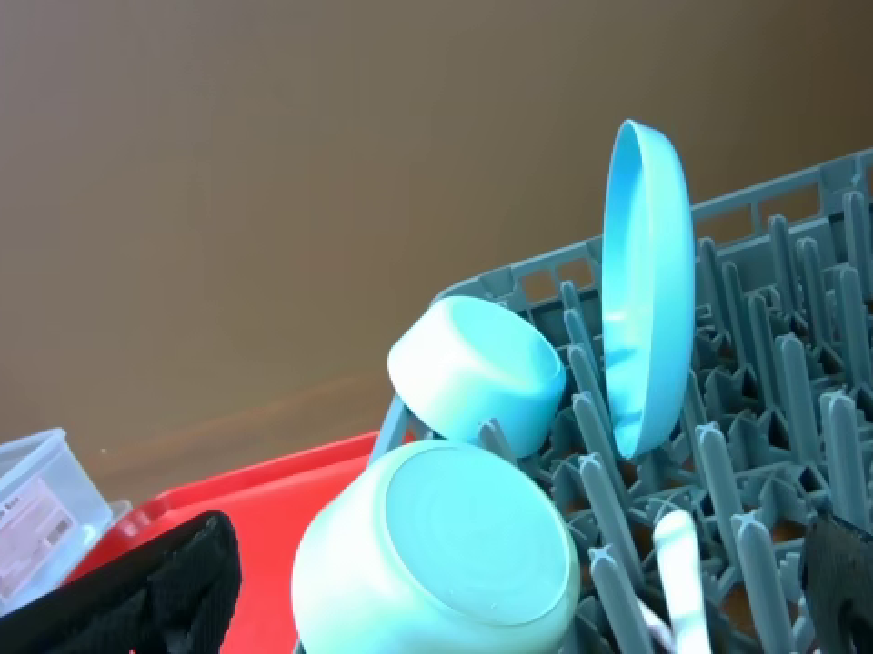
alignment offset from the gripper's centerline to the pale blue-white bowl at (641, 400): right: 6 centimeters, then down: 8 centimeters
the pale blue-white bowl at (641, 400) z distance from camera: 28 centimeters
